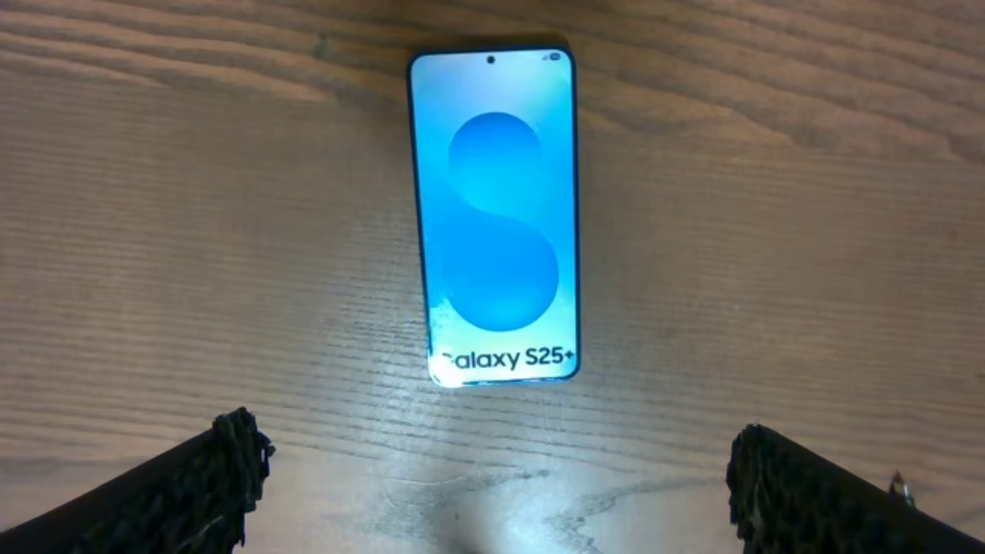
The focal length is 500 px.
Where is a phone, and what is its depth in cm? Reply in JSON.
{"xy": [494, 128], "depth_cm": 22.4}
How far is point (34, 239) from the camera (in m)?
0.234
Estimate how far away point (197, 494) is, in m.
0.080
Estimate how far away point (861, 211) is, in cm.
25.0
